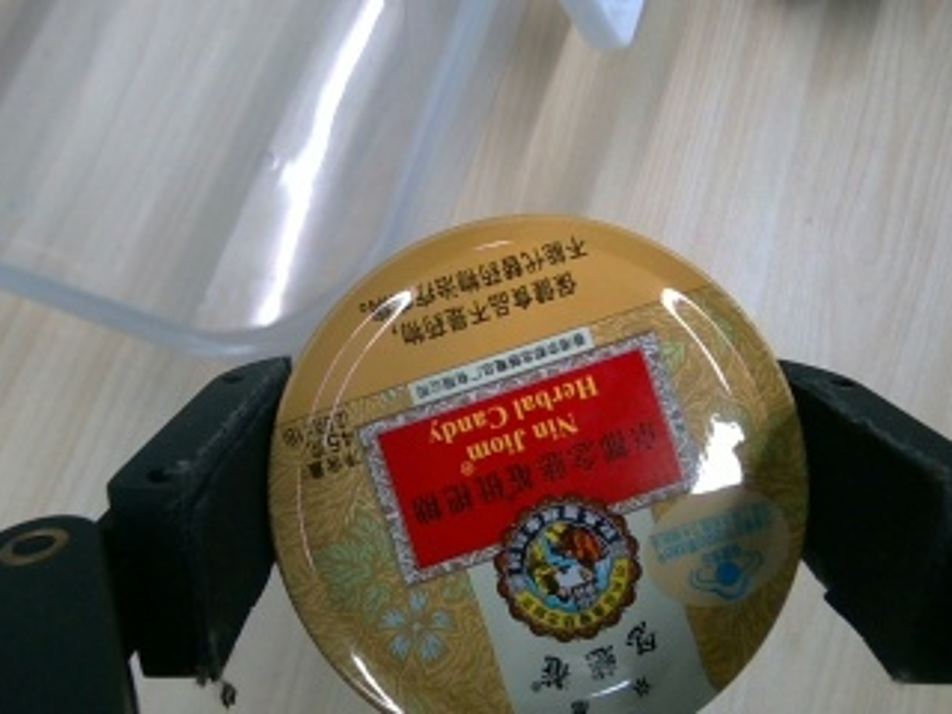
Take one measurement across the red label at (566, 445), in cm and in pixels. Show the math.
Physical size ~ 3.4 cm
Edges: (399, 502), (662, 414)
Size in pixels = sqrt((662 - 399)**2 + (502 - 414)**2) = 277 px
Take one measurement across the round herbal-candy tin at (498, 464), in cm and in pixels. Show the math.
Physical size ~ 6.7 cm
Edges: (272, 464), (804, 464)
Size in pixels = 804 - 272 = 532 px
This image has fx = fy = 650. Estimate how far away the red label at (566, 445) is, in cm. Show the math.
Distance = focal length * physical size / size in pixels = 650 * 3.4 / 277 = 8.0 cm
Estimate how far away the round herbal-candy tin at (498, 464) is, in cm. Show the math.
Distance = focal length * physical size / size in pixels = 650 * 6.7 / 532 = 8.2 cm
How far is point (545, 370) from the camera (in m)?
0.080
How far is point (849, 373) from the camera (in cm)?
22.9
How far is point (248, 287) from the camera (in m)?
0.229
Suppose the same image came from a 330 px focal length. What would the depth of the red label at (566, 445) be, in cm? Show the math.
Distance = focal length * physical size / size in pixels = 330 * 3.4 / 277 = 4.1 cm
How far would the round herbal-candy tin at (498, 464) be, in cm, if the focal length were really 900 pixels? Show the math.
Distance = focal length * physical size / size in pixels = 900 * 6.7 / 532 = 11.3 cm
